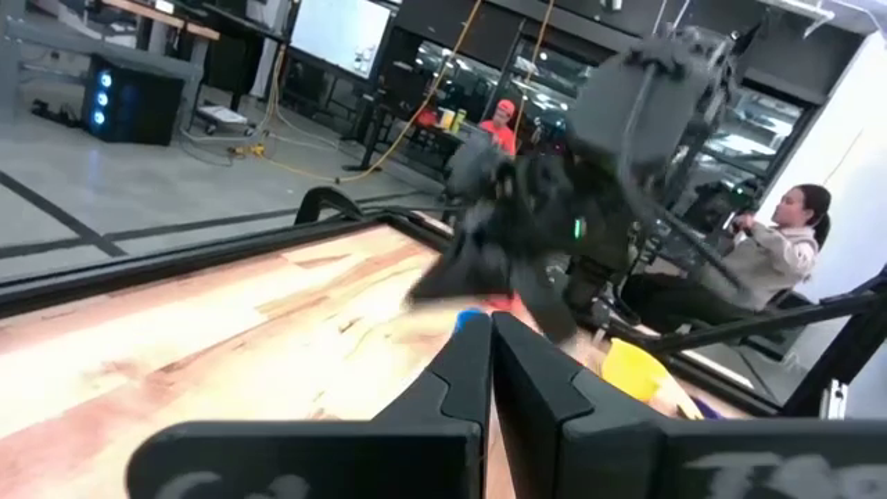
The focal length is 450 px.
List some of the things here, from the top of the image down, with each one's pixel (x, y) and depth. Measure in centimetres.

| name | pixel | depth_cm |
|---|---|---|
| black computer tower | [122, 101] | 286.6 |
| red object | [426, 118] | 403.9 |
| yellow cup | [627, 366] | 56.9 |

